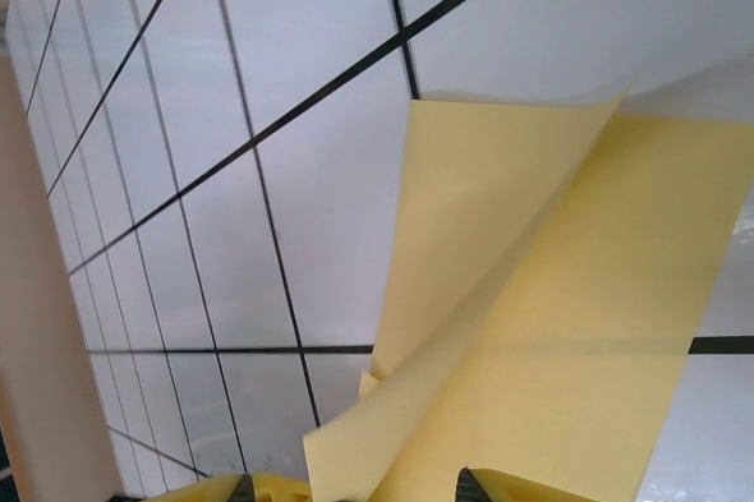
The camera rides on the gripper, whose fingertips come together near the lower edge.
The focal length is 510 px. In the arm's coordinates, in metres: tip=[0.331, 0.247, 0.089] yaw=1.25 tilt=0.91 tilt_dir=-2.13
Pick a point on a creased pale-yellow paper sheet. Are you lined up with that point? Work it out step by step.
Creased pale-yellow paper sheet: at (556, 388)
Where the gripper would land if it went straight down: (569, 385)
Offset right in the image: about -0.003 m
Offset up in the image: about -0.002 m
Image right, in the arm's axes = (cos(yaw), sin(yaw)) = (cos(1.25), sin(1.25)) = (0.315, 0.949)
Image up, in the arm's axes = (-sin(yaw), cos(yaw)) = (-0.949, 0.315)
Move = offset right * image right + offset up * image up = -0.003 * (0.315, 0.949) + (-0.002) * (-0.949, 0.315) = (0.001, -0.003) m
Goal = tip + move = (0.331, 0.247) + (0.001, -0.003) = (0.332, 0.244) m
Length of the move = sqrt(0.001^2 + (-0.003)^2) = 0.003 m
Lined up (within 0.02 m)? 0.003 < 0.02, so yes
